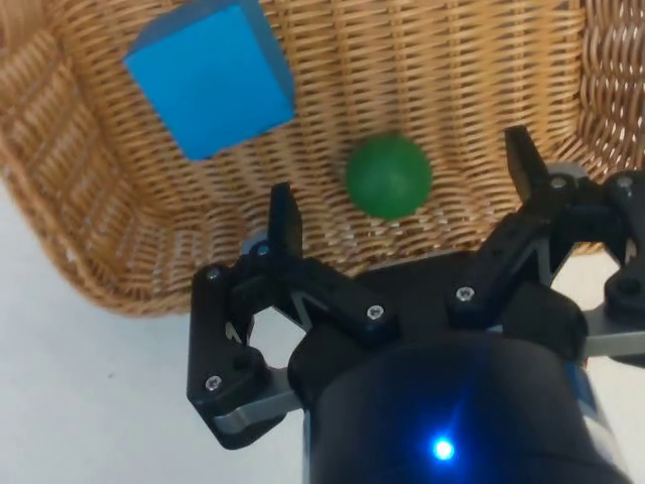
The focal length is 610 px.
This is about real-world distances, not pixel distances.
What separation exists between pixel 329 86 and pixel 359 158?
0.124 ft

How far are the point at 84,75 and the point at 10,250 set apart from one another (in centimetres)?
14.1

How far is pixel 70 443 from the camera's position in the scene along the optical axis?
1.669 ft

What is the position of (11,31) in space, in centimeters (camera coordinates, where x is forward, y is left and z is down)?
(25.8, 13.1, -9.2)

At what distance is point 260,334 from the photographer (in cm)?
43.2

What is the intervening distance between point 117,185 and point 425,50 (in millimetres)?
170

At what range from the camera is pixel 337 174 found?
0.33m

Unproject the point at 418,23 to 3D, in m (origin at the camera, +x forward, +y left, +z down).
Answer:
(0.281, -0.043, -0.105)

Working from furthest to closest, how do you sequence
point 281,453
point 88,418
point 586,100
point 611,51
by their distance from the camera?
point 281,453 → point 88,418 → point 586,100 → point 611,51

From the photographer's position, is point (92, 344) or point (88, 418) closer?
point (92, 344)

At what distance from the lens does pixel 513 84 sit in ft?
0.99

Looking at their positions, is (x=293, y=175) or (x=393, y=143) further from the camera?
(x=293, y=175)

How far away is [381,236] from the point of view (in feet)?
1.04

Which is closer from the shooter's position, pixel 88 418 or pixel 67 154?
pixel 67 154

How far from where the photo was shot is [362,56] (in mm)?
290

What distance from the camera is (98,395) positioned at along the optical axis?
18.51 inches

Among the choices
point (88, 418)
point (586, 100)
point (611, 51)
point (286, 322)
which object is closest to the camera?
point (611, 51)

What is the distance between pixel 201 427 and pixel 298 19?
1.127ft

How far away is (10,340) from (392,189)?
0.30m

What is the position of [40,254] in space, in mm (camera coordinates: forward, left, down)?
(380, 174, 1)

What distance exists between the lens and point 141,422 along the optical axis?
1.622 feet

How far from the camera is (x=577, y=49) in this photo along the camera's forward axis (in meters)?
0.29

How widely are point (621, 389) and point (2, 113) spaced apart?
46.4 centimetres
